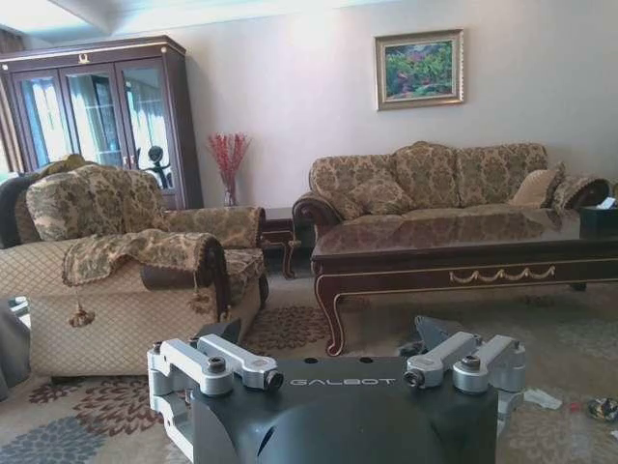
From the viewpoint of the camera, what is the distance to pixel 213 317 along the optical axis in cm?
162.6

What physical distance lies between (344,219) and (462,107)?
65.25 inches

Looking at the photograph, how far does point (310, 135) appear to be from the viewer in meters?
3.661

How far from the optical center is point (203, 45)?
11.728ft

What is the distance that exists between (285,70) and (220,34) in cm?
69.1

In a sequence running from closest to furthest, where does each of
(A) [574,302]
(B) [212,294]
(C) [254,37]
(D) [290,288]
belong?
(B) [212,294], (A) [574,302], (D) [290,288], (C) [254,37]

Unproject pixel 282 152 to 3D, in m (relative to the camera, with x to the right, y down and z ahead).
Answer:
(-0.265, -0.827, 3.710)

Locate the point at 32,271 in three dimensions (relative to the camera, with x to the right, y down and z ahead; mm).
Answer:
(-1092, 134, 1488)

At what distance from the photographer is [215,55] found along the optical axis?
3.584 metres

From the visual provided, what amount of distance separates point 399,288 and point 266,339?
2.600ft

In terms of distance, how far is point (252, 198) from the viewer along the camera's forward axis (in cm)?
379.1

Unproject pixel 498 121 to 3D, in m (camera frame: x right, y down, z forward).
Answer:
(1.754, -1.075, 3.505)

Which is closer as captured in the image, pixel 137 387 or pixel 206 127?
pixel 137 387

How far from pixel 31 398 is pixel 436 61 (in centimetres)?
375.9

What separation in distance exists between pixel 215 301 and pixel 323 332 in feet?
2.306

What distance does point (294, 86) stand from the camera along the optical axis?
11.768ft

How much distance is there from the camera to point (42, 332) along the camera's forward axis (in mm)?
1648

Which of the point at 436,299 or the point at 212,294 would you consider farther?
the point at 436,299

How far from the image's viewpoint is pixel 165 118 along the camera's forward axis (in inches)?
131.30

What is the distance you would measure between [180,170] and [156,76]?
0.820 metres

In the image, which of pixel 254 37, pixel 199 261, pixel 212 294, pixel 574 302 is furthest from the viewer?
pixel 254 37

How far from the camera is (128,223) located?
1.966 metres

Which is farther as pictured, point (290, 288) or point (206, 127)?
point (206, 127)
